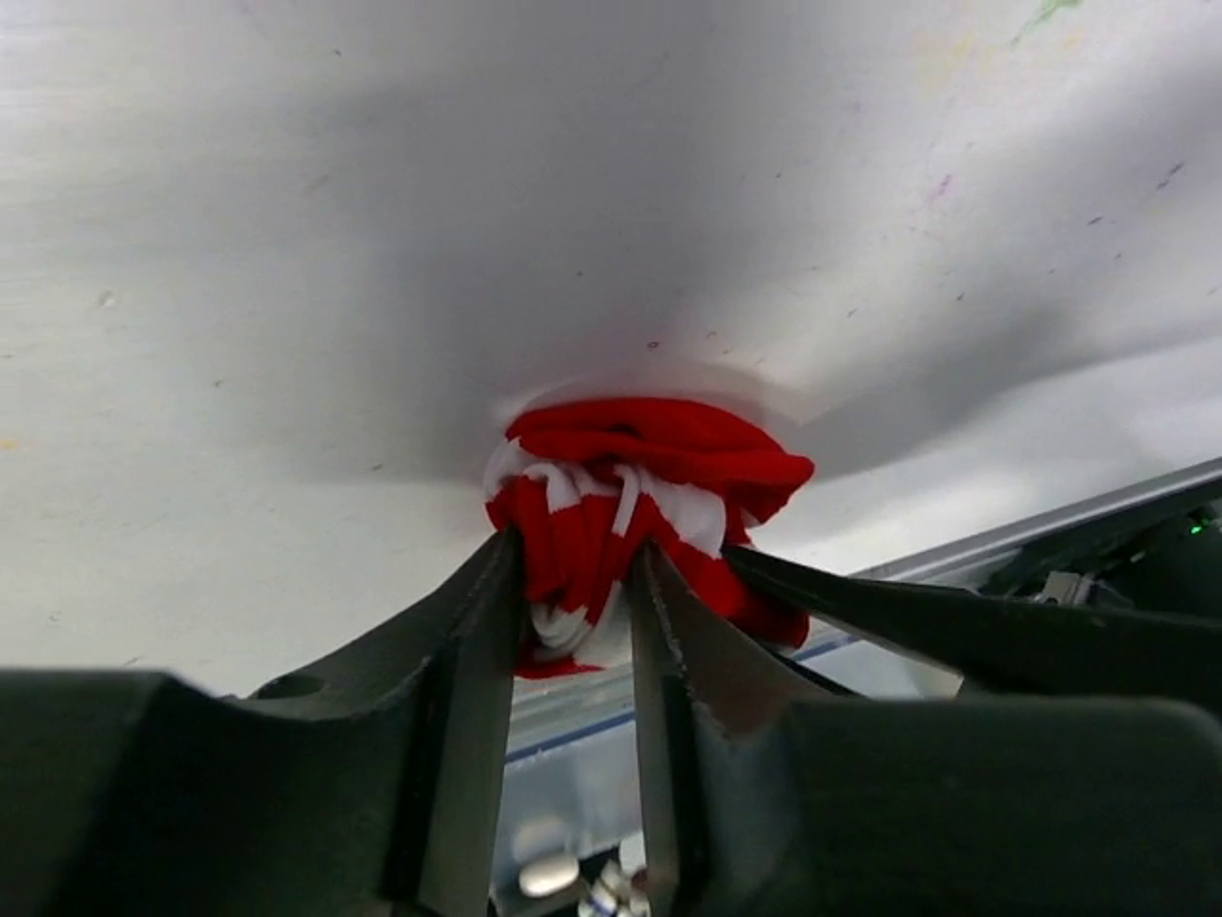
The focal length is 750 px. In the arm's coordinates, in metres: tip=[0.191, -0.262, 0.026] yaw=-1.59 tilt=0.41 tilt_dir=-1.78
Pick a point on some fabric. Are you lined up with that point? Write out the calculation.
Fabric: at (596, 478)
Where the gripper would land: (578, 552)
Error right in the image ≈ 0.007 m
Error up in the image ≈ 0.009 m
Image right, in the arm's axes = (cos(yaw), sin(yaw)) = (cos(-1.59), sin(-1.59)) = (-0.019, -1.000)
Image up, in the arm's axes = (-sin(yaw), cos(yaw)) = (1.000, -0.019)
Move = error right * image right + error up * image up = 0.007 * (-0.019, -1.000) + 0.009 * (1.000, -0.019) = (0.009, -0.007) m
Target = tip + move = (0.191, -0.262) + (0.009, -0.007) = (0.200, -0.269) m
Length of the move = sqrt(0.009^2 + (-0.007)^2) = 0.011 m
Lined up (within 0.02 m)? 0.011 < 0.02, so yes
